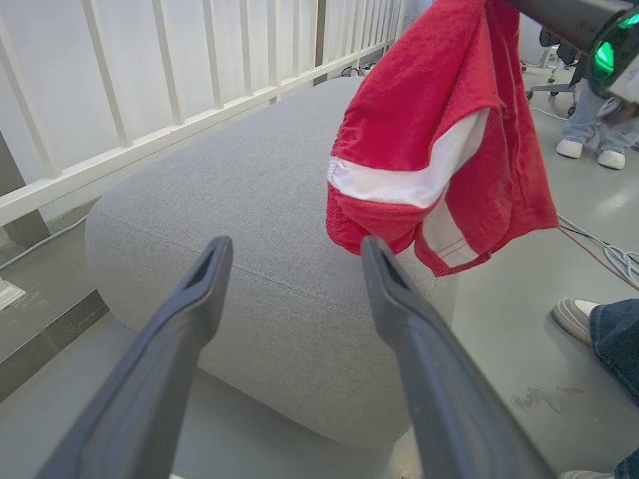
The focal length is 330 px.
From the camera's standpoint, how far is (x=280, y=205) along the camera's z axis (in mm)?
434

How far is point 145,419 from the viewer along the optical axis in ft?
0.178

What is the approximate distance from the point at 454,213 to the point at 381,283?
0.188 metres

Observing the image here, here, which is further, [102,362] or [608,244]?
[608,244]

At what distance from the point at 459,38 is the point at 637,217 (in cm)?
144.8

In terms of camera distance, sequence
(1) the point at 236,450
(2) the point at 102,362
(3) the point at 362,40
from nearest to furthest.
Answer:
1. (1) the point at 236,450
2. (2) the point at 102,362
3. (3) the point at 362,40

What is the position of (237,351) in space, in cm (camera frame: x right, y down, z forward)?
(-10.3, 14.1, 40.2)

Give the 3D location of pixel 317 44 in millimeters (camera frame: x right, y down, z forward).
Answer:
(-8, -1030, 1673)

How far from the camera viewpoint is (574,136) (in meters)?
1.617

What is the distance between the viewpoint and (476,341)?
2.368 feet

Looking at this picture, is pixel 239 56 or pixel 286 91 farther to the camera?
pixel 286 91

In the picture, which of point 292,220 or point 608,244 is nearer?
point 292,220

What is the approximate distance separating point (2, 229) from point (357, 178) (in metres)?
0.961

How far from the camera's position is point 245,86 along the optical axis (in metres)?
1.156

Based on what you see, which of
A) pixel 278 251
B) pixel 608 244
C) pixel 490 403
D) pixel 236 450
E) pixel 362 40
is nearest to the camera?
pixel 490 403

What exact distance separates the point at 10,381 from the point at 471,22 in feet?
2.611

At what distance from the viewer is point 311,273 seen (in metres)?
0.364

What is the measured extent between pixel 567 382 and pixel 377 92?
28.97 inches

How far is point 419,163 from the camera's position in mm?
209

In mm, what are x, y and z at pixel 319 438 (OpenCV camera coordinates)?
(-1, 323, 533)

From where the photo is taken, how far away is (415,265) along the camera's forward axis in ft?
1.244

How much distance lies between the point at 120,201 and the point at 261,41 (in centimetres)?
100.1

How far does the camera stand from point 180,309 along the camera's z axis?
76mm
